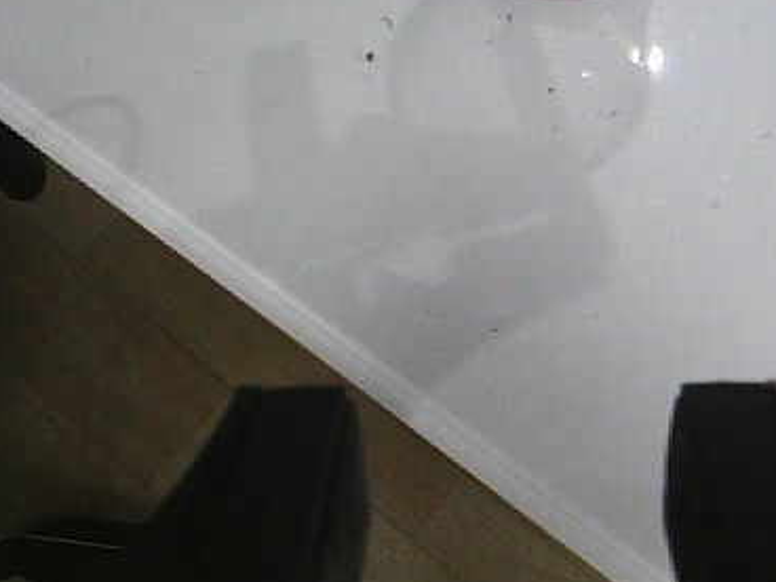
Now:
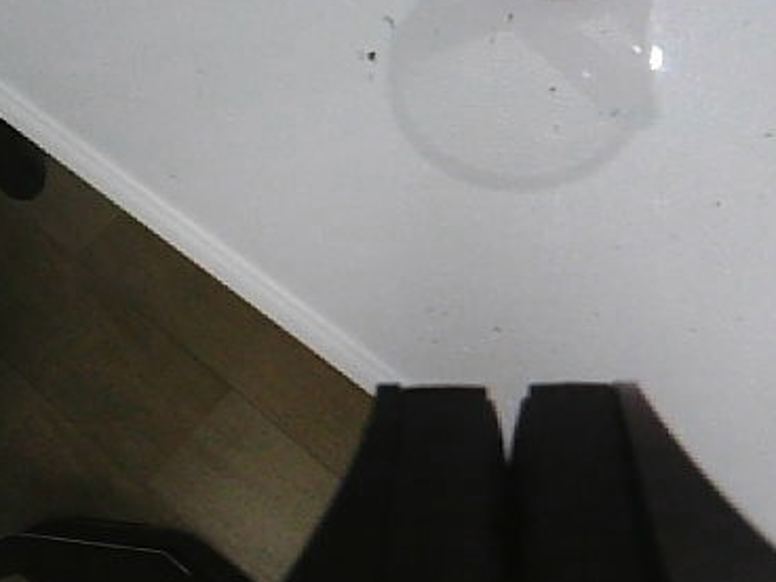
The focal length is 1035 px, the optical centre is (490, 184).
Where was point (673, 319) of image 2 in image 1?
[672, 320]
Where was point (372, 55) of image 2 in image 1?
[370, 56]
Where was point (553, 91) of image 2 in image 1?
[552, 92]
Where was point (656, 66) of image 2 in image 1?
[656, 67]
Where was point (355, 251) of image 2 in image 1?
[353, 252]
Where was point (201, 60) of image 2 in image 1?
[199, 60]
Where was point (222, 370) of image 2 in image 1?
[222, 371]
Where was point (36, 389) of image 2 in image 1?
[37, 390]
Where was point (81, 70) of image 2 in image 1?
[78, 71]
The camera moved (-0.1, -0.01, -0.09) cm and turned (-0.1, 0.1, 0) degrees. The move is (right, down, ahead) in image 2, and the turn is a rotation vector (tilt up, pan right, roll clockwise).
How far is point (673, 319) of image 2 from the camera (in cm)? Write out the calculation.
In image 1: (672, 320)
Lens distortion: small
Without the rotation = (672, 320) rotated by (0.1, -0.1, 0) degrees = (670, 318)
Disparity in x = 670 - 673 = -3 px, too small to triangulate
Depth by eye ≈ 32.7 cm
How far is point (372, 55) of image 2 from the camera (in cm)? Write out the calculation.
In image 1: (370, 56)
Lens distortion: small
Without the rotation = (370, 56) rotated by (0.1, -0.1, 0) degrees = (368, 54)
Disparity in x = 368 - 372 = -4 px, too small to triangulate
Depth by eye ≈ 37.1 cm
